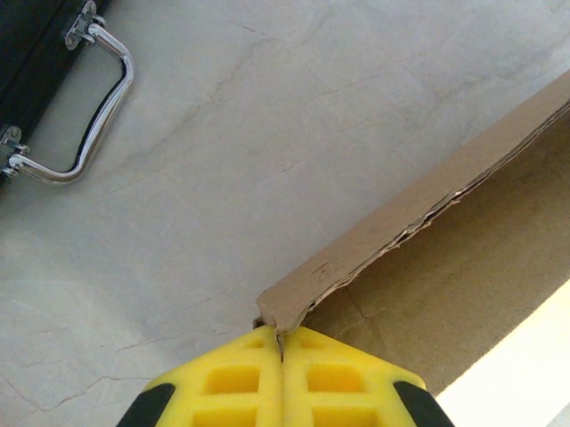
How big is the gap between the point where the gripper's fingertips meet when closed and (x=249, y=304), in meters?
0.132

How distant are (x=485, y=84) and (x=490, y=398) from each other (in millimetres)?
233

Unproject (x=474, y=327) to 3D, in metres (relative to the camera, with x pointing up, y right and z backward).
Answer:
(-0.067, 0.115, -0.204)

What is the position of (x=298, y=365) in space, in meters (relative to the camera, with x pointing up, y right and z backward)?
(-0.030, 0.004, -0.069)

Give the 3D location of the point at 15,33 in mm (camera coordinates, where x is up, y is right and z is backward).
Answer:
(96, -140, -184)

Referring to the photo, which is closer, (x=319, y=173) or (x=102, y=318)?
(x=102, y=318)

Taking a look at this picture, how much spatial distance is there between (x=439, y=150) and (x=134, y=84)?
0.227m

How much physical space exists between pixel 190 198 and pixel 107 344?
0.102m

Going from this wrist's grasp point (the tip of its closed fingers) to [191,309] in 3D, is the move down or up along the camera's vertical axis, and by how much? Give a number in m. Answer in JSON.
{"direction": "down", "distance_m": 0.024}

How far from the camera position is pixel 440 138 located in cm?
26.5

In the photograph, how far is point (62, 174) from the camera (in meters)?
0.212

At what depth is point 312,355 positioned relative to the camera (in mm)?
73

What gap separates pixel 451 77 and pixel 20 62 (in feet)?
0.963

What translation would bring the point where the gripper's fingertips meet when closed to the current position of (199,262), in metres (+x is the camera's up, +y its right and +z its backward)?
(0.004, -0.053, -0.132)

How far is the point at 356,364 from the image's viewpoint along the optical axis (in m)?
0.070

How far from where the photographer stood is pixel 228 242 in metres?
0.229

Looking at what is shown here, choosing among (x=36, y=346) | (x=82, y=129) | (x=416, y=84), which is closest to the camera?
(x=36, y=346)

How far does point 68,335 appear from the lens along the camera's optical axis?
0.206 m

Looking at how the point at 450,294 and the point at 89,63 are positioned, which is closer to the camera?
the point at 450,294

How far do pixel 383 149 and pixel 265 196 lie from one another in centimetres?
9.5

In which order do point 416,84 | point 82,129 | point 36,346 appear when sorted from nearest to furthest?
point 36,346 → point 82,129 → point 416,84

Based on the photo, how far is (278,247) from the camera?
0.763 ft

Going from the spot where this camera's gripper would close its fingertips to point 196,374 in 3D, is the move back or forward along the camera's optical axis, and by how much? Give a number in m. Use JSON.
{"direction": "back", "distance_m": 0.027}

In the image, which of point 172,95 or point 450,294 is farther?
point 172,95

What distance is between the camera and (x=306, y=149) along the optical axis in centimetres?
25.0

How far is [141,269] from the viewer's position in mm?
219

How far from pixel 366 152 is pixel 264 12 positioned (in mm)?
135
